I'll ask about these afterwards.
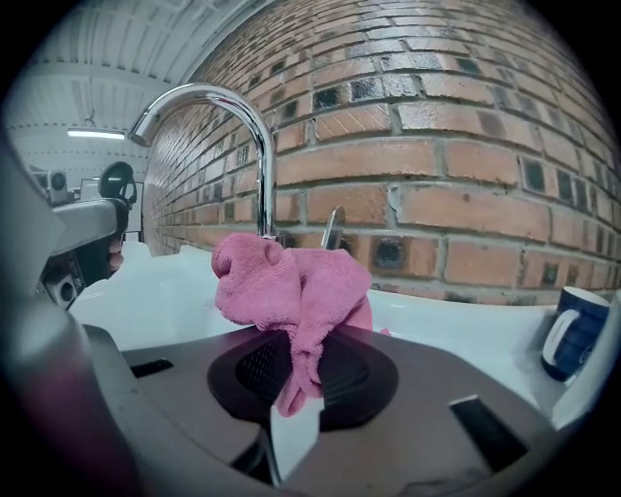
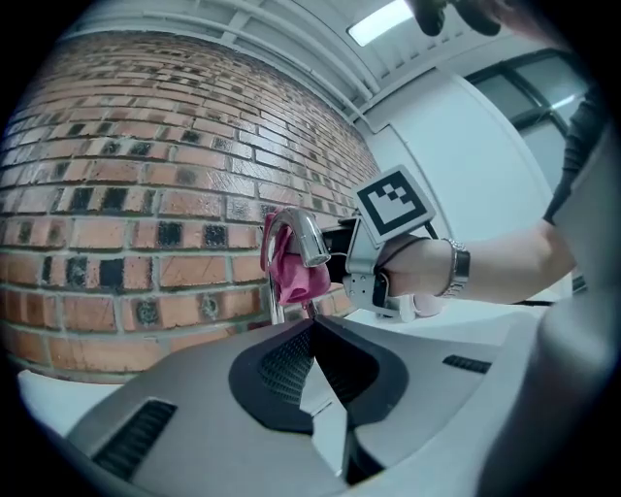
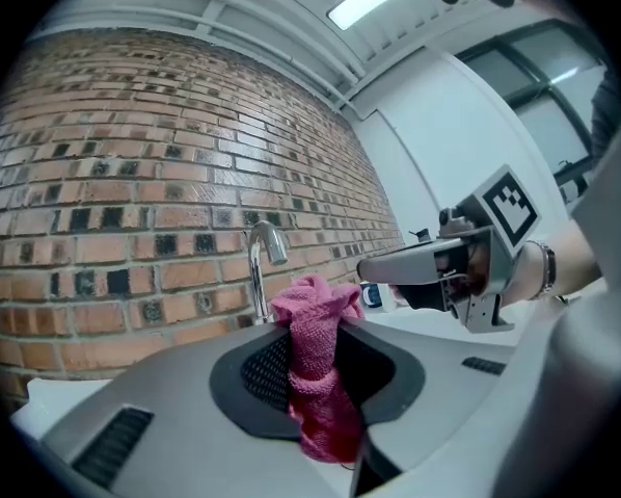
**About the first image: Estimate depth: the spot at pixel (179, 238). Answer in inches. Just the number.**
21.6

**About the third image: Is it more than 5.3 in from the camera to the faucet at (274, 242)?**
yes

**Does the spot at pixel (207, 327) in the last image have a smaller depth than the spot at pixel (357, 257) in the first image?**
no

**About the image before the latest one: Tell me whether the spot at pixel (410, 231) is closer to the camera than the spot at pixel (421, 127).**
yes

